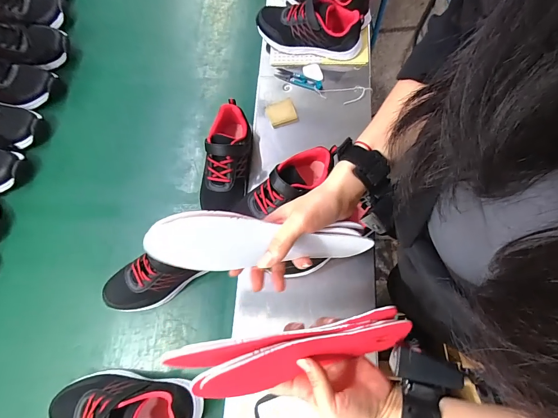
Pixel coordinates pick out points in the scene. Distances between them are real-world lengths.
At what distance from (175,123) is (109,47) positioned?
11.60 inches

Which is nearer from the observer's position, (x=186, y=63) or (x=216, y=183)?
(x=216, y=183)

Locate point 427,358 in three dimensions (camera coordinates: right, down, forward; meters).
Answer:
(0.154, 0.155, 0.314)

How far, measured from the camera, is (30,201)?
680mm

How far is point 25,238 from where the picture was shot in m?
0.665

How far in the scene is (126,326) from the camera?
1.947ft

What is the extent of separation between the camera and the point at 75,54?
0.794 meters

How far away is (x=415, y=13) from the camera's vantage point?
1486 mm

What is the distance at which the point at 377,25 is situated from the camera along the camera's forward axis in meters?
1.436

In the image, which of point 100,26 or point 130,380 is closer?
point 130,380

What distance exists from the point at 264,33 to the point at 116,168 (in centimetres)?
41.6

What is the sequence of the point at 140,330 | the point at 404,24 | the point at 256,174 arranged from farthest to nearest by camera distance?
the point at 404,24 > the point at 256,174 > the point at 140,330

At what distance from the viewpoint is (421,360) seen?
315mm

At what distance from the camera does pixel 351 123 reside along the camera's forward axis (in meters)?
0.635

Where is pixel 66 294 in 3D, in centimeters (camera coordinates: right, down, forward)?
(-39.1, 15.9, 62.8)

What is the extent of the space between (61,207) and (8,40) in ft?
1.268

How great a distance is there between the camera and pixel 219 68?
0.734 metres

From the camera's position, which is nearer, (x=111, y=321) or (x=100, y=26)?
(x=111, y=321)

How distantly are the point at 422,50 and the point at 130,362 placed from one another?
64.1 centimetres

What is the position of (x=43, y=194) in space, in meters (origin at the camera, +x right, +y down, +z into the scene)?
(-0.467, -0.030, 0.683)

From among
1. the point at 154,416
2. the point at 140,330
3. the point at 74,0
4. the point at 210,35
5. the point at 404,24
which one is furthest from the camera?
the point at 404,24

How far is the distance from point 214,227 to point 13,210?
23.77 inches

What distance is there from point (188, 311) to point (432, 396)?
1.392 ft
